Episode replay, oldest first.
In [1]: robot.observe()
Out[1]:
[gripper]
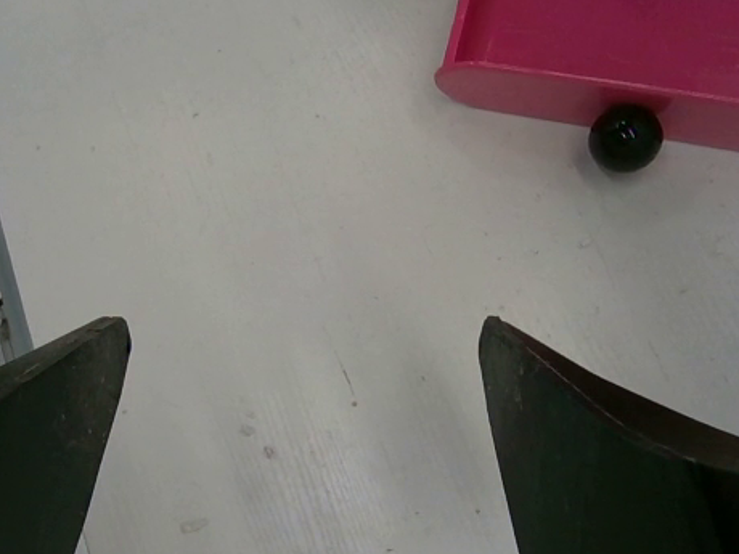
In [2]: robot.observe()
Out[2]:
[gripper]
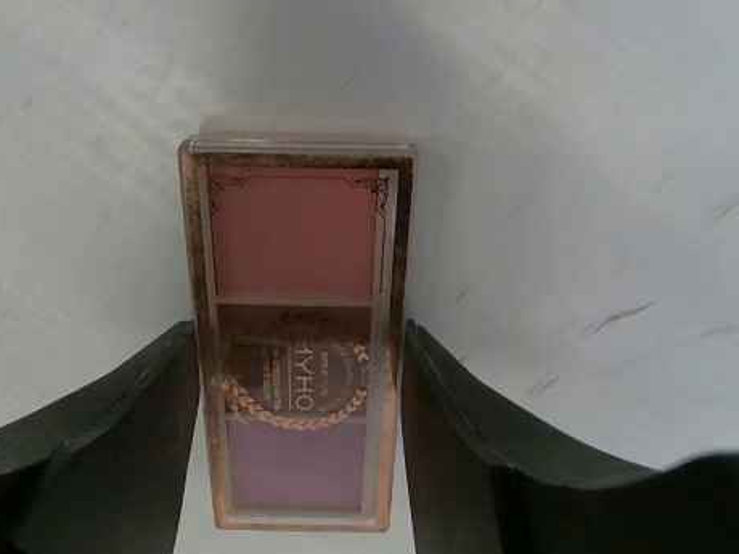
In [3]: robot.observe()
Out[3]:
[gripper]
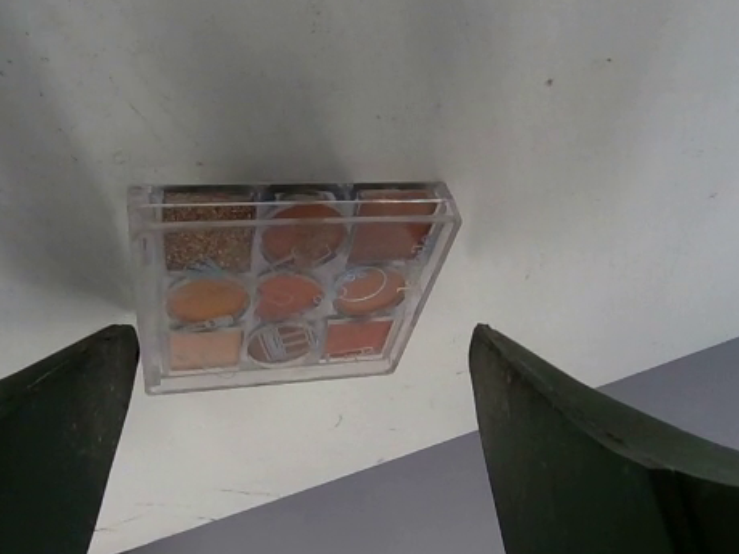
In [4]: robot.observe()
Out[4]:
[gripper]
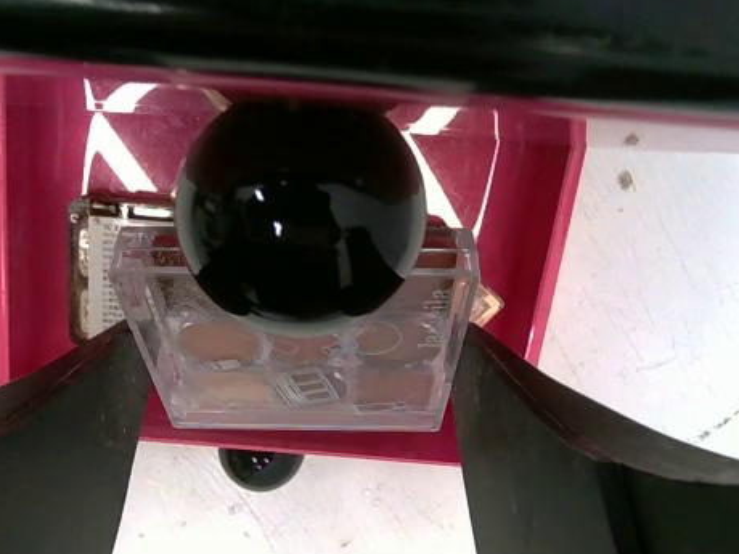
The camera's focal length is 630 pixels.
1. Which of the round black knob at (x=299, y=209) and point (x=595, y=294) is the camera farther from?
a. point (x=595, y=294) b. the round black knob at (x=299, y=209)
a
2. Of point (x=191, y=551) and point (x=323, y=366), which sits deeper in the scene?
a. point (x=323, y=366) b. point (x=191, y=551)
b
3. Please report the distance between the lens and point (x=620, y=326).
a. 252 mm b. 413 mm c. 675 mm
a
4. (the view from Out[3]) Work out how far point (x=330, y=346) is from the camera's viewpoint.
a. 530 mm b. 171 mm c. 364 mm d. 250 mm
b
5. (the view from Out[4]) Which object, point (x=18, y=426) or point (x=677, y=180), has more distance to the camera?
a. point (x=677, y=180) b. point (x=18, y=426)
a
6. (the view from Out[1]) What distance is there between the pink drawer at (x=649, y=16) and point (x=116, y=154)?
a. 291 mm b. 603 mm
a
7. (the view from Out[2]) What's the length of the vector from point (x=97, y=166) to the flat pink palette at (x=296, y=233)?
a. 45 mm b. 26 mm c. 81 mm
a
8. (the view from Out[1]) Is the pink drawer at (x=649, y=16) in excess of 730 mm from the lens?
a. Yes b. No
b
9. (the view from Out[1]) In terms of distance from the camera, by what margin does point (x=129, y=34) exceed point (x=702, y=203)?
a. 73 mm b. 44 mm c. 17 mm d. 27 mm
a
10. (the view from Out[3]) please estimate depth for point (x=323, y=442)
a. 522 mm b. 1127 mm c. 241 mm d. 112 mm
c
